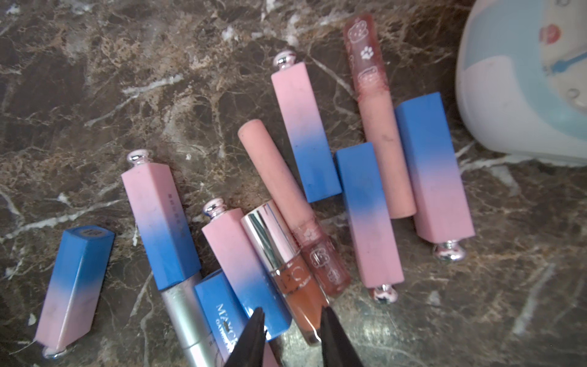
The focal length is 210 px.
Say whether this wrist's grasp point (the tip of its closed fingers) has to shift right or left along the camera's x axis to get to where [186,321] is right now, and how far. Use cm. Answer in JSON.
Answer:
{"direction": "left", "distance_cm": 6.0}

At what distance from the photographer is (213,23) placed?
0.458 feet

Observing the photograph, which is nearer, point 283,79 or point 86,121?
point 283,79

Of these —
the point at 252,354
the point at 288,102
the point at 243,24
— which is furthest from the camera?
the point at 243,24

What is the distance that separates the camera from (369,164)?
0.107m

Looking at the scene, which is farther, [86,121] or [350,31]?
[86,121]

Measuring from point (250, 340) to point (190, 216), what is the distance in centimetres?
9.3

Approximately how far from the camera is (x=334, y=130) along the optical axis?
0.129 metres

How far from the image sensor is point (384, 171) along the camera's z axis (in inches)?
4.32

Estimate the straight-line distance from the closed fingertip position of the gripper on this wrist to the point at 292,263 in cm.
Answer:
2.0

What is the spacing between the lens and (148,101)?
0.476ft

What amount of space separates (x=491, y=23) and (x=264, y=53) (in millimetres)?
116

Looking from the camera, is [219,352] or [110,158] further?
[110,158]

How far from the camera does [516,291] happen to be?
115mm

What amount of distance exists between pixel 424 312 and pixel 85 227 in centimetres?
22.6

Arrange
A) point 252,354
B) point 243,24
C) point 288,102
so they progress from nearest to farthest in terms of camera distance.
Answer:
point 252,354, point 288,102, point 243,24

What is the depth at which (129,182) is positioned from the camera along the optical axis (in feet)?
0.408

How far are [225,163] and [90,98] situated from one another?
0.374 ft

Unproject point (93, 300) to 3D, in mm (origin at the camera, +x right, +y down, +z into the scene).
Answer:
(-138, 75, 143)

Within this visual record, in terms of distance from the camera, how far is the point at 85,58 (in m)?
0.152

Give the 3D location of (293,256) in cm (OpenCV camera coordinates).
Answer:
(0.1, 3.7, 11.3)

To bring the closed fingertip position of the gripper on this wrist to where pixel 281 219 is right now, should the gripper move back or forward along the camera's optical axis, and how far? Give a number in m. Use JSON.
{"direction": "forward", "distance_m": 0.023}

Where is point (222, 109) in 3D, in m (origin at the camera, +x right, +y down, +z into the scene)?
(-0.046, -0.046, 0.138)

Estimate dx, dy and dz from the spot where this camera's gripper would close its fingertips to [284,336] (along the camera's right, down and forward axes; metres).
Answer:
(-0.005, 0.041, 0.037)

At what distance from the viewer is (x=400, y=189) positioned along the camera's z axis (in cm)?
10.8

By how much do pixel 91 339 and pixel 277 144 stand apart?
0.617 ft

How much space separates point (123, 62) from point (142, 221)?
110 millimetres
